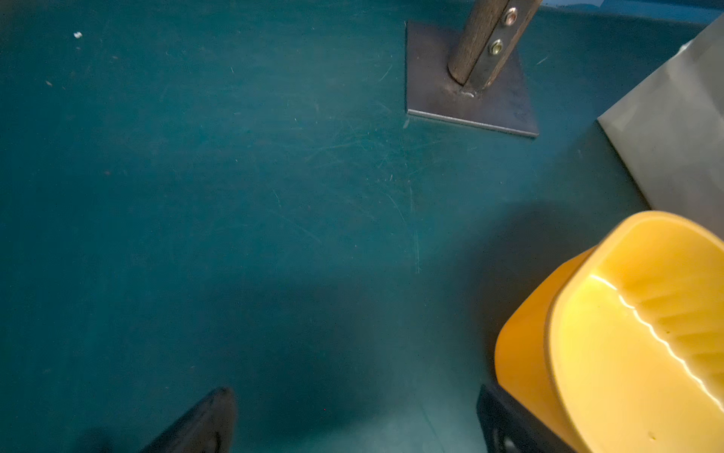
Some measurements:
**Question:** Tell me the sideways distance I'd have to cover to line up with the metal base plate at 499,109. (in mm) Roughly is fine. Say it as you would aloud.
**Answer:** right one hundred forty-five millimetres

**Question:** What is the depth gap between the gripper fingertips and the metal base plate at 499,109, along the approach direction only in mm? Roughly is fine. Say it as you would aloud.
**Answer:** two hundred twenty-seven millimetres

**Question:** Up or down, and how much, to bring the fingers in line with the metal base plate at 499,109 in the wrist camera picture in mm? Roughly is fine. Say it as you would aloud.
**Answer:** up eighty-five millimetres

